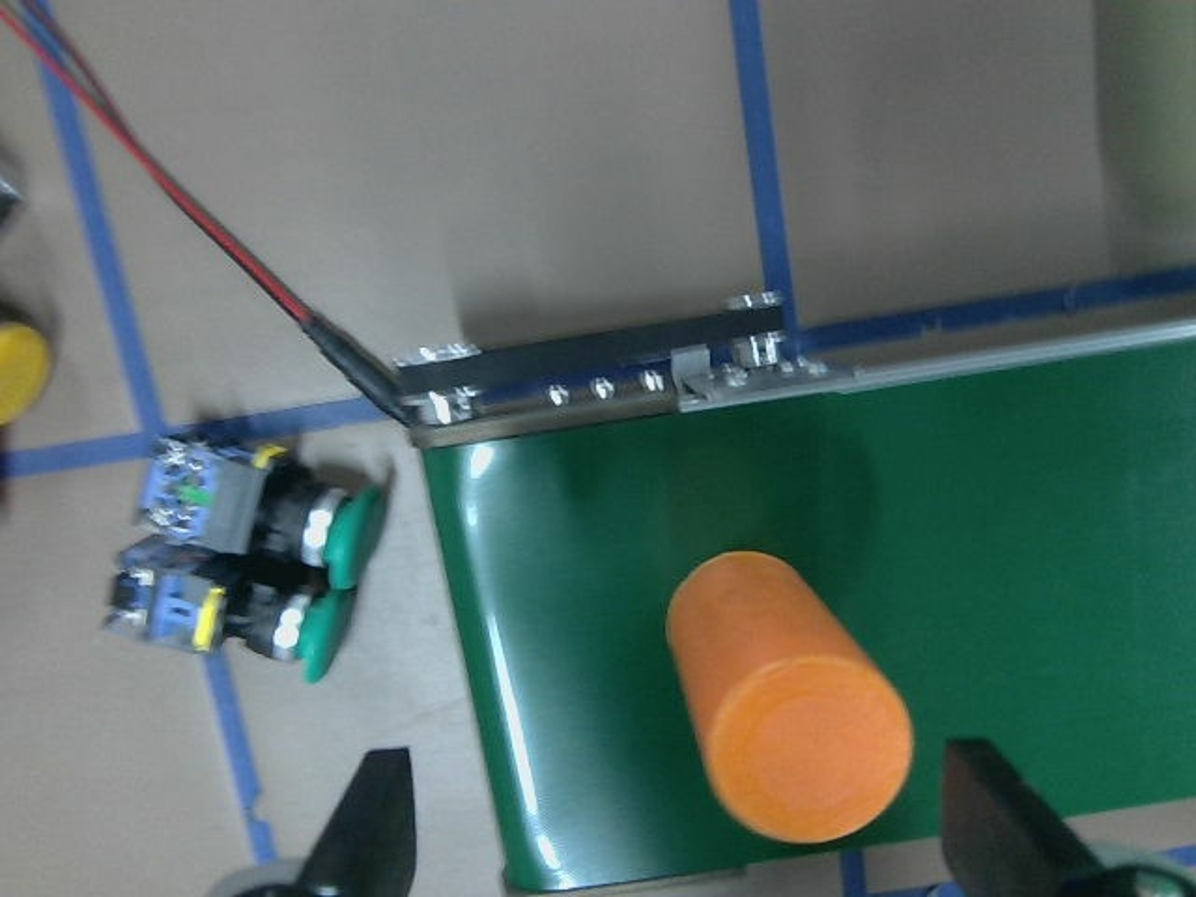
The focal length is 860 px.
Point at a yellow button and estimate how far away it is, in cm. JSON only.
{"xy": [23, 346], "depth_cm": 30.2}
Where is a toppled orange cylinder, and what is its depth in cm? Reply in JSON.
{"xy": [804, 729], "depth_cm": 20.0}
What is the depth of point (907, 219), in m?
0.317
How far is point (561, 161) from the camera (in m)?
0.312
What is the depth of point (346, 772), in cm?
35.6
